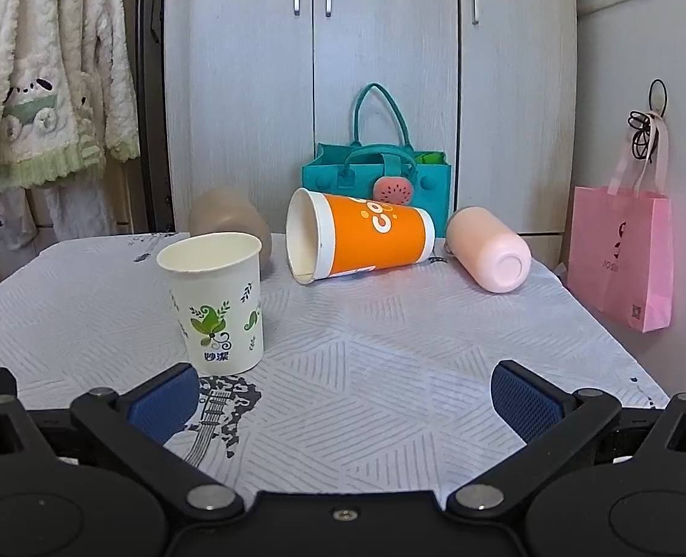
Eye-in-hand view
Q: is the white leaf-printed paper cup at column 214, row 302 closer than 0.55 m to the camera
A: Yes.
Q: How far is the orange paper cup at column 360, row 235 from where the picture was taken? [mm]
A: 417 mm.
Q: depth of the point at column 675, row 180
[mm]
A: 716 mm.
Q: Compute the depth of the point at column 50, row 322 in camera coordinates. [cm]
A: 34.1 cm.
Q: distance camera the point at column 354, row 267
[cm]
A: 42.7 cm.
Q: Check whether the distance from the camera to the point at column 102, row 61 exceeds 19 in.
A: Yes.
